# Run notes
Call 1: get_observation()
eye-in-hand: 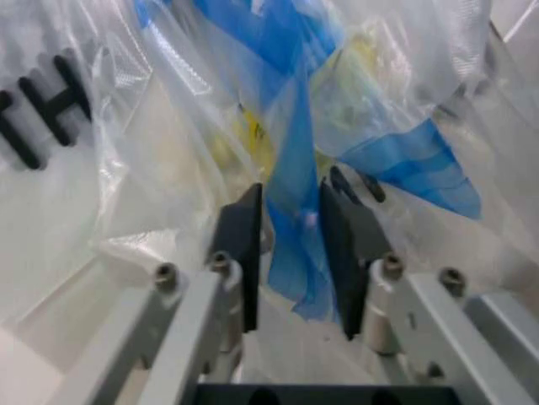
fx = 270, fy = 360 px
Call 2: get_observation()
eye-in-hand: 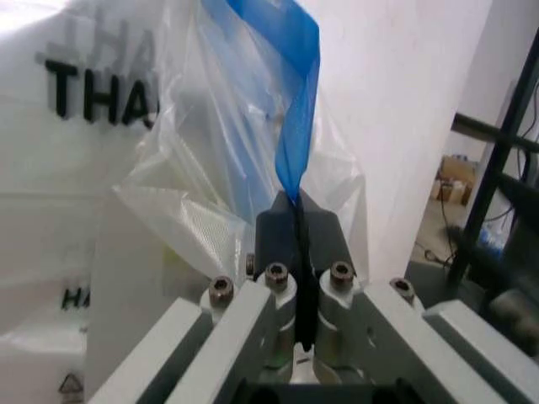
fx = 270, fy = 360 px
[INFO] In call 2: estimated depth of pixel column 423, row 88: 458 mm.
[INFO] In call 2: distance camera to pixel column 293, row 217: 119 mm.
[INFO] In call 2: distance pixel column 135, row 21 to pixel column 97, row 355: 218 mm.
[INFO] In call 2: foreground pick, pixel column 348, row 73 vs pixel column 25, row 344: Pixel column 25, row 344.
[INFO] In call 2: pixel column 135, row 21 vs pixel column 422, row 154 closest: Pixel column 135, row 21.
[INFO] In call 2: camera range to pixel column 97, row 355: 241 mm.
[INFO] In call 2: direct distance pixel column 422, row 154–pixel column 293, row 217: 482 mm.
